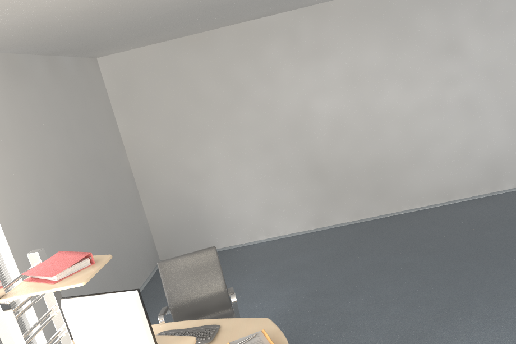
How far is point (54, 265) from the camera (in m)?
2.766
